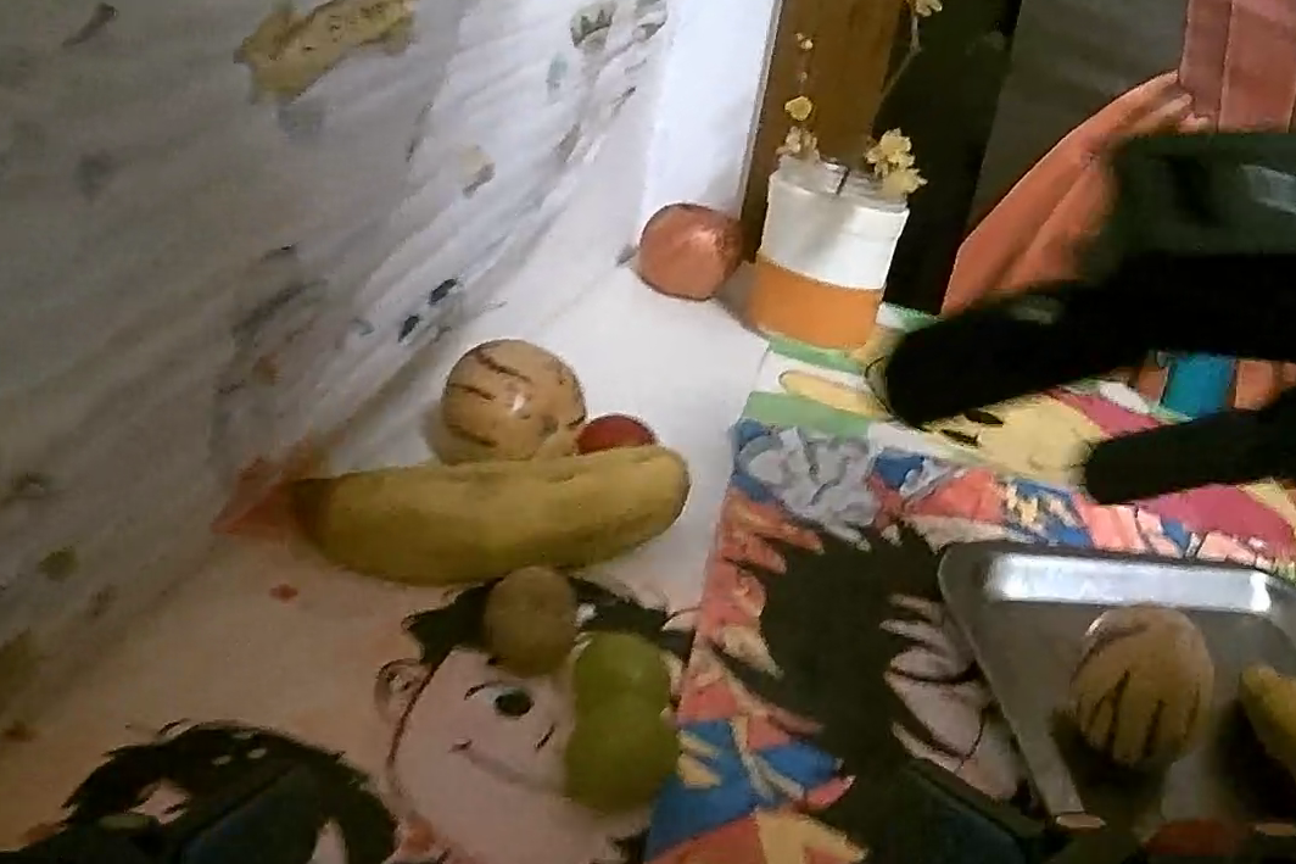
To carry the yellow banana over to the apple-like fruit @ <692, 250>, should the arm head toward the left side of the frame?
no

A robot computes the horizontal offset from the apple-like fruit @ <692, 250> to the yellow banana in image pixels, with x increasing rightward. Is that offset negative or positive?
negative

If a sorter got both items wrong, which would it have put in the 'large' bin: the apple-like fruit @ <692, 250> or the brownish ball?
the brownish ball

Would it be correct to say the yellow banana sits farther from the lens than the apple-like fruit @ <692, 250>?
no

